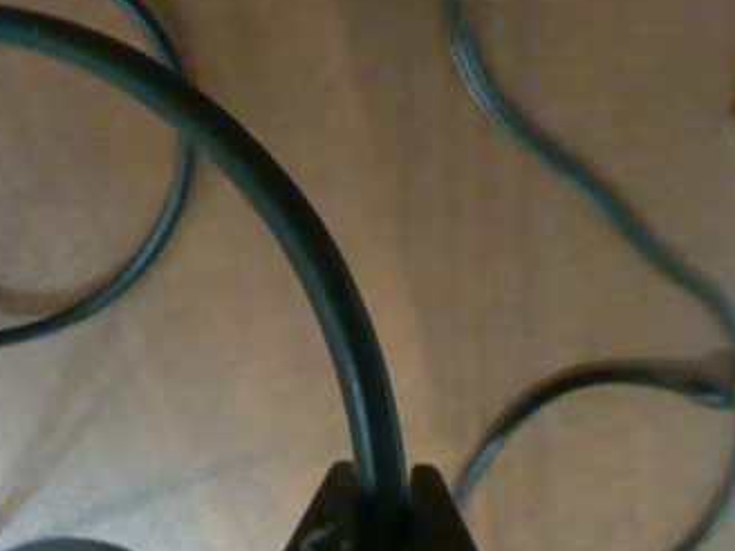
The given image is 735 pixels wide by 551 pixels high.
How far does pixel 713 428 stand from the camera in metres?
0.356

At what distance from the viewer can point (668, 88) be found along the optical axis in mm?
280

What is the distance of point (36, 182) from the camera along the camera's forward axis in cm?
22.5

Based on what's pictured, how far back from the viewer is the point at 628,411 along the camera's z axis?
0.334 meters

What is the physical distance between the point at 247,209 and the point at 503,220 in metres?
0.098

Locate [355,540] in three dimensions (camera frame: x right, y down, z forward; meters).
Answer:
(-0.001, 0.027, 0.075)

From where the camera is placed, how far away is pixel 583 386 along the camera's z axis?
32.1 cm

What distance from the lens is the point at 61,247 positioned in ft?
0.769

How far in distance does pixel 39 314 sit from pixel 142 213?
0.046m

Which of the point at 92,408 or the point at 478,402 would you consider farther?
the point at 478,402

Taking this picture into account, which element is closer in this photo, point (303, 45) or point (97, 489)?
point (303, 45)

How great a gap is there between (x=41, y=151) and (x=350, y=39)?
0.336ft

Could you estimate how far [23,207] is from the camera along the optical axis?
0.744ft

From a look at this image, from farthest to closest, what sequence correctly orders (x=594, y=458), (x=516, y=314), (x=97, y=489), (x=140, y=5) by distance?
(x=594, y=458) > (x=516, y=314) > (x=97, y=489) > (x=140, y=5)

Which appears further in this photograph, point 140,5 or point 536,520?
point 536,520

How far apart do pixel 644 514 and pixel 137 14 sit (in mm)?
321

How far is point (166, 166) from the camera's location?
235 mm

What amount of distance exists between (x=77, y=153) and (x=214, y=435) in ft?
0.371

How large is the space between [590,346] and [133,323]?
0.187m

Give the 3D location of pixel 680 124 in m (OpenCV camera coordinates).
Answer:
(0.127, -0.061, 0.287)

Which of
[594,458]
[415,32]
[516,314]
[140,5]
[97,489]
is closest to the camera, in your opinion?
[140,5]

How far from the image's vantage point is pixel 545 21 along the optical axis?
25.5 cm

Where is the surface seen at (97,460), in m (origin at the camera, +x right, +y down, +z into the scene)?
(-0.095, 0.065, 0.265)
